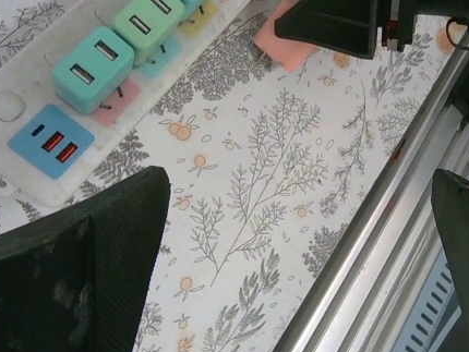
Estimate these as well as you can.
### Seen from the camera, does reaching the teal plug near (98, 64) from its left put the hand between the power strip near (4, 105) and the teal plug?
Yes

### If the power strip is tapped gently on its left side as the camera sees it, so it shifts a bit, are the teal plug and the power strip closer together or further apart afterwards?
Closer together

